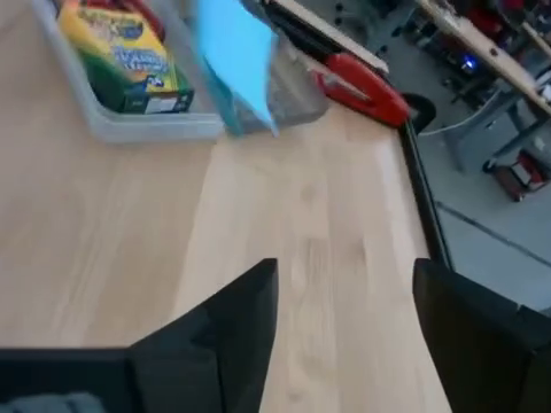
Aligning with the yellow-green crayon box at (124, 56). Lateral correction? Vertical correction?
Go 16.4 cm to the left and 6.6 cm up.
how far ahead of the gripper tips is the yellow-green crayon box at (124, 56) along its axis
Still 23.4 cm.
